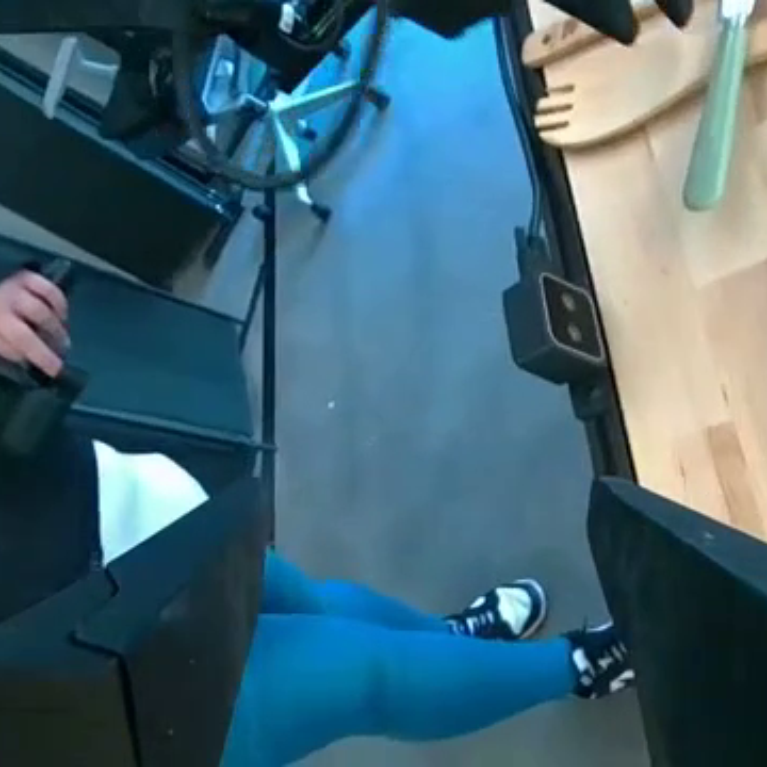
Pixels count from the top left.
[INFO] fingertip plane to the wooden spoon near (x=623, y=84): 0.344 m
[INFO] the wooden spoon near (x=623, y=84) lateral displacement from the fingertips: right 0.137 m
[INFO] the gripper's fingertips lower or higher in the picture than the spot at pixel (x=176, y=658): higher
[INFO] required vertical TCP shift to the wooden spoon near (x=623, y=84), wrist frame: up 0.079 m
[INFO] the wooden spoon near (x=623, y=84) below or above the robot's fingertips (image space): above
